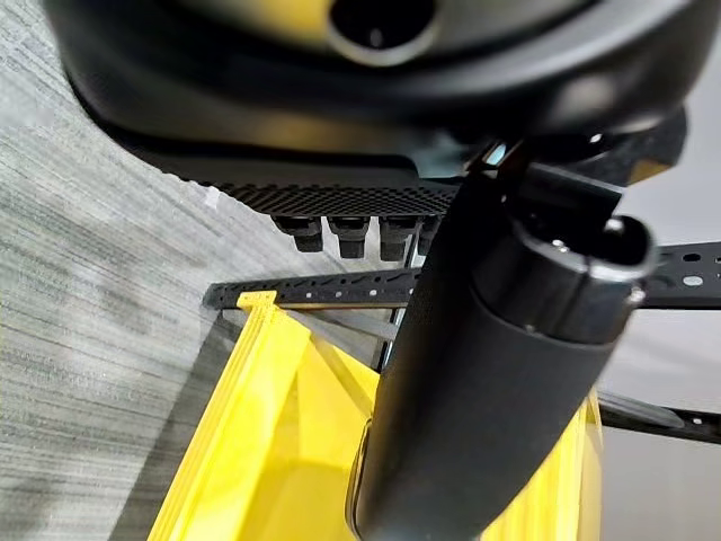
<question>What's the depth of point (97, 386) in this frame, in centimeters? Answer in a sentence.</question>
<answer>Its depth is about 49.5 centimeters.</answer>
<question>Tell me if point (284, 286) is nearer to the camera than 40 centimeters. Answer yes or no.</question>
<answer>No</answer>
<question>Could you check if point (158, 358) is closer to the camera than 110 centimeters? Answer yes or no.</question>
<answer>Yes</answer>
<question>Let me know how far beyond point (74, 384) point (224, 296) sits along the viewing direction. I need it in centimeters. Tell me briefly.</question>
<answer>Roughly 13.6 centimeters.</answer>
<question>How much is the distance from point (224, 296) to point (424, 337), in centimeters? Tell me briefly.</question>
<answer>60.7 centimeters or so.</answer>
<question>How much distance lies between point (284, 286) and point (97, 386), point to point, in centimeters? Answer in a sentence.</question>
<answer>It comes to 30.4 centimeters.</answer>
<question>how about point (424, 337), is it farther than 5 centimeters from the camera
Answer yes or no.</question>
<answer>Yes</answer>
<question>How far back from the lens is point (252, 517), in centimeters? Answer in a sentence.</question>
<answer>It's about 47.9 centimeters away.</answer>
